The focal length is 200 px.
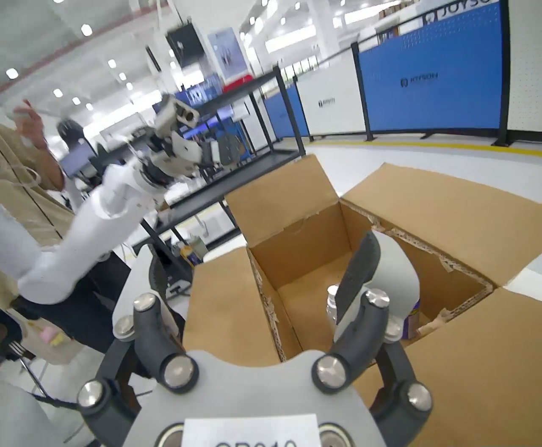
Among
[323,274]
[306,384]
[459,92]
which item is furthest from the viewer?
[459,92]

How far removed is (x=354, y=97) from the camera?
2536 millimetres

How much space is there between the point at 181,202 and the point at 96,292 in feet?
1.572

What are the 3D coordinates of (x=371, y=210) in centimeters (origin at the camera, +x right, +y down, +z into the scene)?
(19.2, -2.7, 34.9)

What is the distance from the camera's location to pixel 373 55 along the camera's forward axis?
2.052 m

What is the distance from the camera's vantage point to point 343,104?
8.982 ft

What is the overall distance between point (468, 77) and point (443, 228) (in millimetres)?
2334

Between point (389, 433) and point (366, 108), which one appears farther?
point (366, 108)

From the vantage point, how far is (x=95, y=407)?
63 mm

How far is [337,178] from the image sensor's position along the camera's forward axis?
2.194 metres

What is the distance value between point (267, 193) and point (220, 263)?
0.582ft

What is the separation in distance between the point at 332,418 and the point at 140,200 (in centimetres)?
44.6

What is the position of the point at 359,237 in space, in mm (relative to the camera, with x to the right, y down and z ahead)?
(204, 23, 418)

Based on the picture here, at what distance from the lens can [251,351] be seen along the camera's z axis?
0.235m

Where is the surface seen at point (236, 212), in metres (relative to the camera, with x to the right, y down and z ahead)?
(-0.054, -0.028, 0.453)

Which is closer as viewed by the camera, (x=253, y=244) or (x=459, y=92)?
(x=253, y=244)

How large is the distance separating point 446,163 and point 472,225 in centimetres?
201.7

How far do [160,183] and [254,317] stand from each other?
28.4 cm

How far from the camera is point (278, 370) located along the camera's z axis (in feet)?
0.206

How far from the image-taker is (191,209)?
33.96 inches

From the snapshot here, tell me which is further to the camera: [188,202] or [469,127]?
[469,127]

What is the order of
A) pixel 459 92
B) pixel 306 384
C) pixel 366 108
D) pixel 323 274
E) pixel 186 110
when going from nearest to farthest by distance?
pixel 306 384 < pixel 186 110 < pixel 323 274 < pixel 459 92 < pixel 366 108

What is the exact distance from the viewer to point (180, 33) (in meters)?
2.857
